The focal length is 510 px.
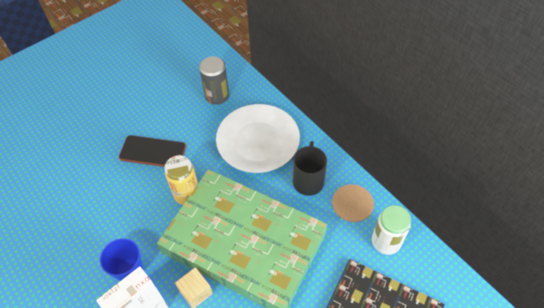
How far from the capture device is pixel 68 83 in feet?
4.615

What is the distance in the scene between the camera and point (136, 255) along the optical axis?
109.5 cm

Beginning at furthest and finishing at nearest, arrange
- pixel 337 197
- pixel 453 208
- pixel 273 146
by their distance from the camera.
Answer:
pixel 453 208 → pixel 273 146 → pixel 337 197

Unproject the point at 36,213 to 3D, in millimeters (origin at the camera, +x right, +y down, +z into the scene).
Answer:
(-551, 140, 1186)

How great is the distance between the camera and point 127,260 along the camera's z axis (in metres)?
1.115

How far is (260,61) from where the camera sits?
7.193ft

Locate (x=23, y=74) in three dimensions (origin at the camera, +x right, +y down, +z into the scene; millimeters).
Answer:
(-702, -225, 1429)

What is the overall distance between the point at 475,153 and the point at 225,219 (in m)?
0.745

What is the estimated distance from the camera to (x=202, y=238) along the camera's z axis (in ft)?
3.557

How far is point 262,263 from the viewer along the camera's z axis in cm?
105.1

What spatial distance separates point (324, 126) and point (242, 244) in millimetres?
1056

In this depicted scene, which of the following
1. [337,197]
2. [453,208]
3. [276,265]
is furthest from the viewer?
[453,208]

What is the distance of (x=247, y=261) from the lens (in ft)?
3.458

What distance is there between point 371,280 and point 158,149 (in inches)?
23.76

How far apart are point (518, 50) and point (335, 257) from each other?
0.605 metres

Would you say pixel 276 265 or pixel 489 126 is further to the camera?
pixel 489 126

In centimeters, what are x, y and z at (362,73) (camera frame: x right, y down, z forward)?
(29.2, -25.9, 162.7)

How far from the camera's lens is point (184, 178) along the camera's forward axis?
109.6 centimetres

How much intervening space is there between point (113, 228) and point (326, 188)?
19.77 inches

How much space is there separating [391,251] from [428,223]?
0.783 m

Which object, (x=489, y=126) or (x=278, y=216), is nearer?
(x=278, y=216)

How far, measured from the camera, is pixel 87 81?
4.628 ft

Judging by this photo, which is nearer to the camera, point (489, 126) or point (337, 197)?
point (337, 197)
